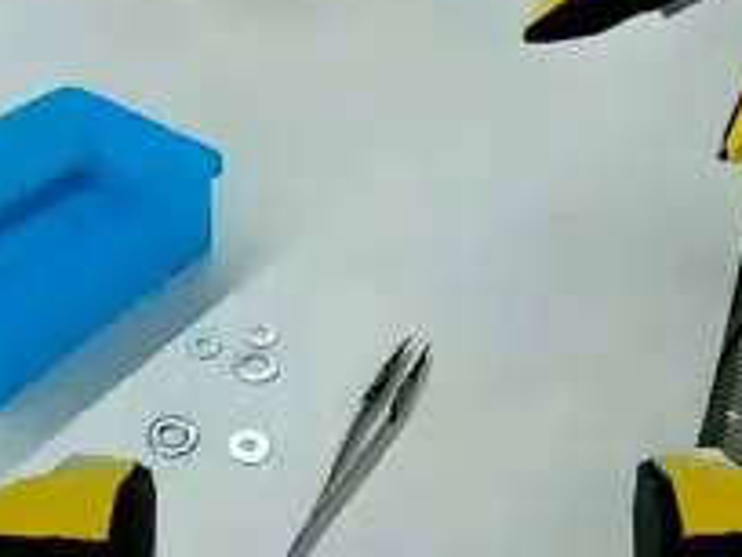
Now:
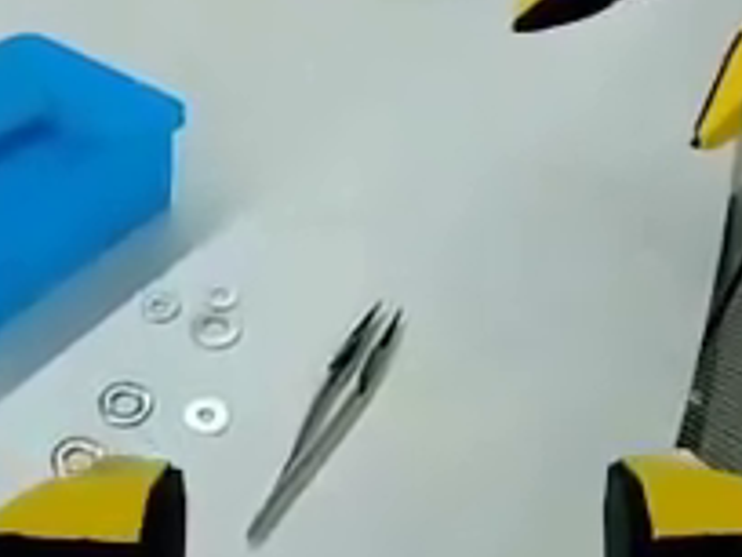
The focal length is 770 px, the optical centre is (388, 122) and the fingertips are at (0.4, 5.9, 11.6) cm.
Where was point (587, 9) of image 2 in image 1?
[599, 24]
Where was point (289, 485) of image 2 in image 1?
[325, 509]
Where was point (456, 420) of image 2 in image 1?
[482, 448]
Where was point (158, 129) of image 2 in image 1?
[196, 176]
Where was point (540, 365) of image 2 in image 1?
[561, 393]
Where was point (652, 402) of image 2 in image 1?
[667, 430]
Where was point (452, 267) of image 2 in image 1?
[475, 300]
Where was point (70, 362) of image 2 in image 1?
[120, 398]
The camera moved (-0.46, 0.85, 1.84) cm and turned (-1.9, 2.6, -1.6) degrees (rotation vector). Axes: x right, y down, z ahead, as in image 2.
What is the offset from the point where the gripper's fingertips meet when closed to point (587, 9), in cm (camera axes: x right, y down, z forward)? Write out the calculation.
Same point in image 1: (599, 24)
Lens distortion: too large to triangulate
Depth by eye ≈ 28.4 cm
Right of the camera ≈ 7.6 cm
Down from the camera ≈ -4.3 cm
Offset = (right, down, depth) − fingertips = (7.6, -4.3, 28.4) − (0.4, 5.9, 11.6) = (7.2, -10.2, 16.8) cm
Between the fingers? no
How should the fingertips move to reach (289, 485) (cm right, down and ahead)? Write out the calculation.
Same point in image 1: (325, 509)
Lens distortion: too large to triangulate
Depth by eye ≈ 23.5 cm
Right of the camera ≈ -3.3 cm
Down from the camera ≈ 12.1 cm
Offset = (right, down, depth) − fingertips = (-3.3, 12.1, 23.5) − (0.4, 5.9, 11.6) = (-3.7, 6.2, 11.9) cm
Between the fingers? no
